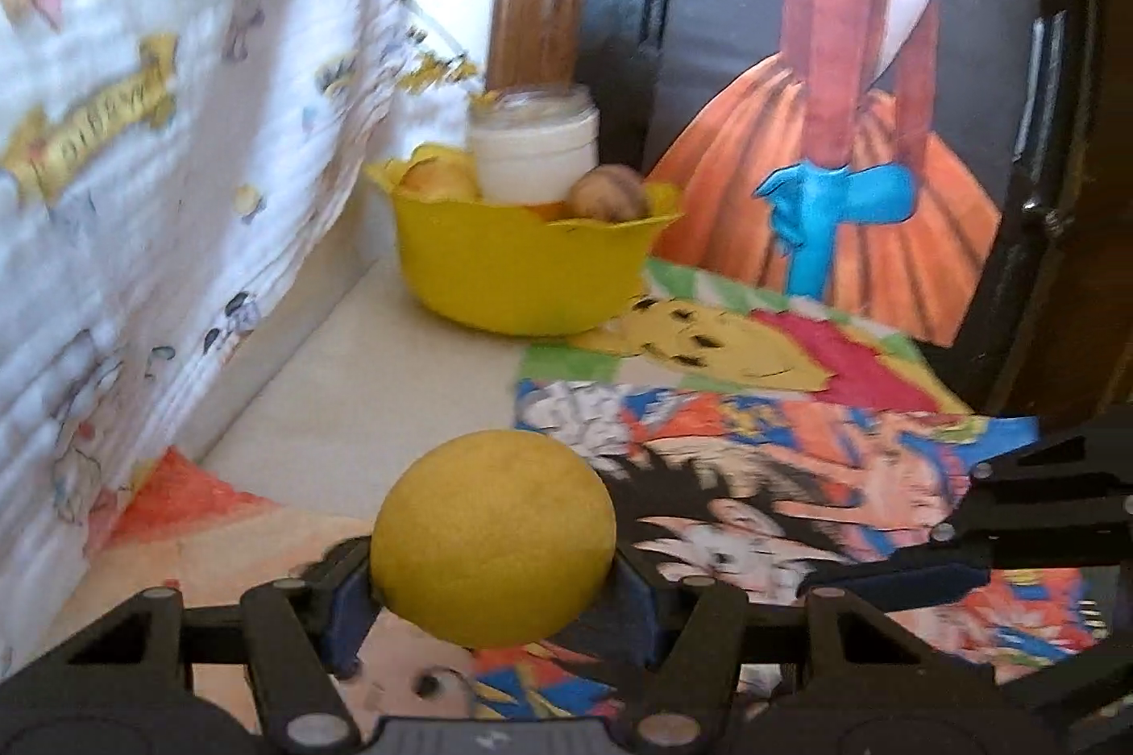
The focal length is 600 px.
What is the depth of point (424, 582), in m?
0.122
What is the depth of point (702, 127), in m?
0.656
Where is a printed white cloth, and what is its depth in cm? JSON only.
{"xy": [118, 75], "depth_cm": 11.0}
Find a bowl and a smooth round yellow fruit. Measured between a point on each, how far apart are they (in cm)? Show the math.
Bowl: at (495, 267), depth ≈ 34.5 cm
Smooth round yellow fruit: at (495, 533), depth ≈ 12.0 cm
Offset across the image ≈ 10.9 cm
Depth offset = 34.5 − 12.0 = 22.5 cm
Straight-line distance = √(offset across the image² + depth offset²) = √(10.9² + 22.5²) = 25.0 cm
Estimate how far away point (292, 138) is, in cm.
23.8
